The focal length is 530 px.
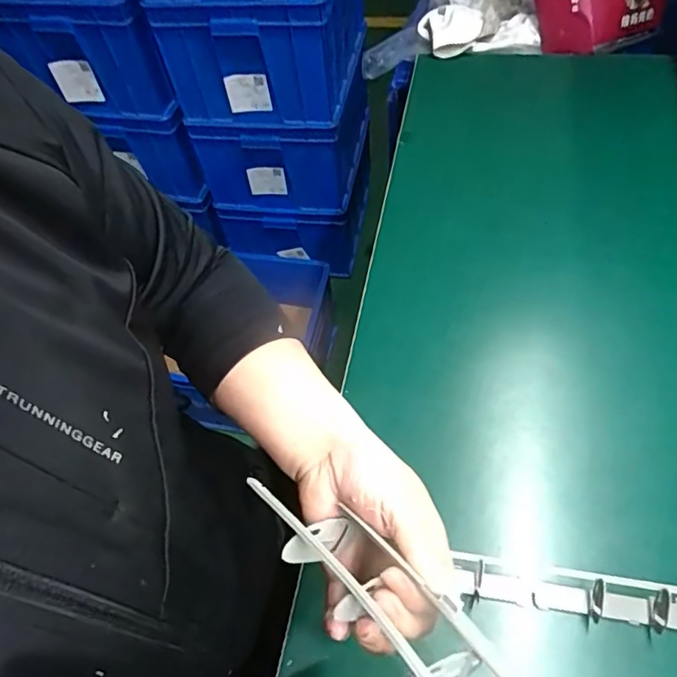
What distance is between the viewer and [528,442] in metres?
0.538

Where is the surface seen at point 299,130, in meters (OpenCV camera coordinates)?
(-0.097, -0.522, 1.339)

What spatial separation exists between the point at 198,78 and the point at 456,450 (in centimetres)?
113.2

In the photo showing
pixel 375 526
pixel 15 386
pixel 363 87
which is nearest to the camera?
pixel 15 386

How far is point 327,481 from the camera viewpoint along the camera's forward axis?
30.7cm

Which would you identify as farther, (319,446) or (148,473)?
(319,446)

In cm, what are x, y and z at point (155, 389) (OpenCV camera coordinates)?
(-9.5, 2.6, 27.6)

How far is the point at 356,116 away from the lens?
175.2cm

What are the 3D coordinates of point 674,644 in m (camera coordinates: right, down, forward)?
(0.266, 0.242, 0.423)

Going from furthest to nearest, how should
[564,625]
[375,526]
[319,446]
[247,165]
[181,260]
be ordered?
[247,165] > [564,625] > [181,260] > [319,446] > [375,526]

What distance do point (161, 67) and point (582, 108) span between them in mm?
949

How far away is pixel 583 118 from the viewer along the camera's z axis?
2.881 ft

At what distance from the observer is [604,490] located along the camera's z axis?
1.636 ft

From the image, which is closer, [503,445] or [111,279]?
[111,279]

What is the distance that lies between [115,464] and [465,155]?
33.63 inches

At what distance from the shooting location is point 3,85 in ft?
0.736

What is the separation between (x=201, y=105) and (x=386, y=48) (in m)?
0.538

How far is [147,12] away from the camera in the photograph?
1180 mm

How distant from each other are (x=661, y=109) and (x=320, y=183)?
85.6 centimetres

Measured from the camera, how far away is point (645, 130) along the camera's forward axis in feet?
2.632

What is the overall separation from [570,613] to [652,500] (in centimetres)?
13.1

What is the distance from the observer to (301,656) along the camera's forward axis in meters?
0.443

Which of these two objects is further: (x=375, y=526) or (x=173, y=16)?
(x=173, y=16)
